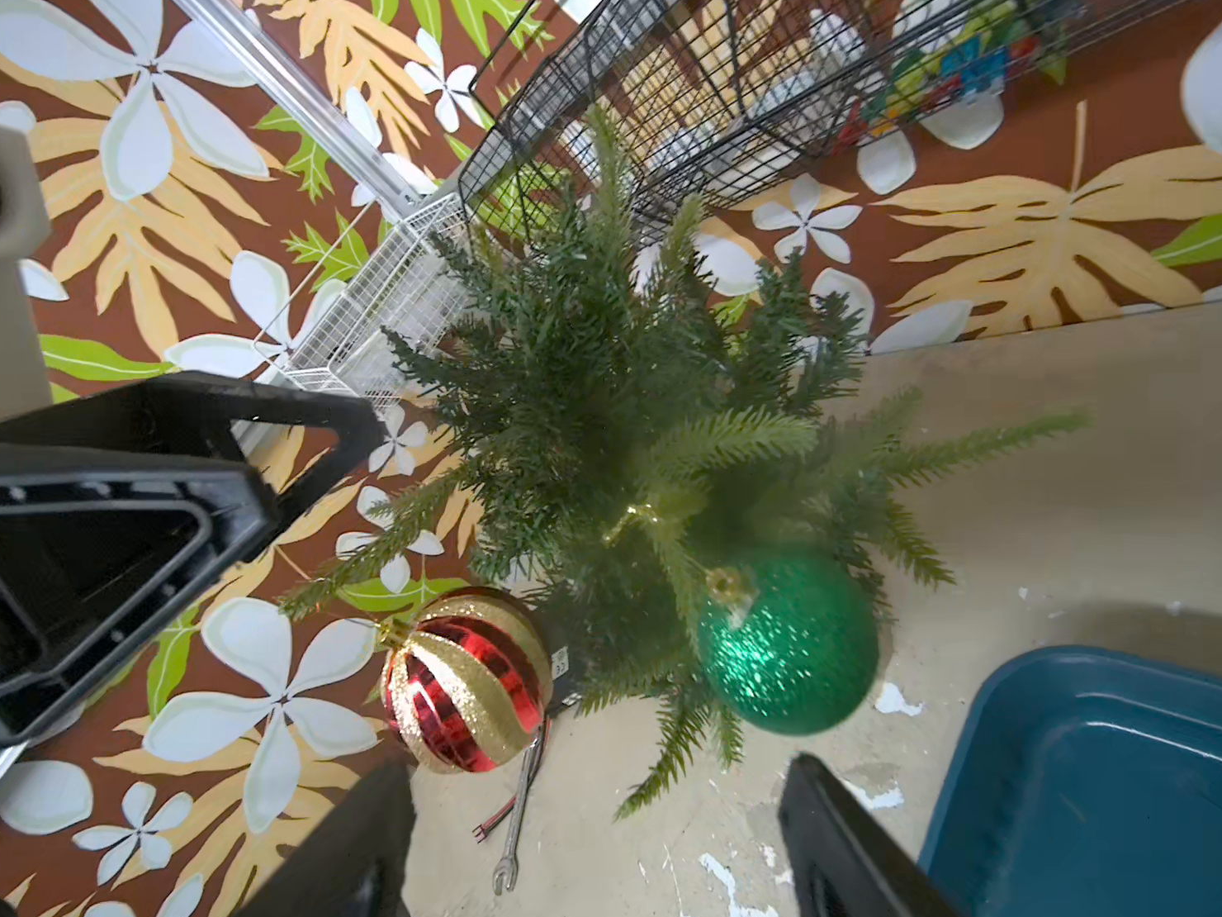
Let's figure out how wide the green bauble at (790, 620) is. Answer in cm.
about 5.4cm
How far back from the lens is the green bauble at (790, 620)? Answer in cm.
about 16.7cm
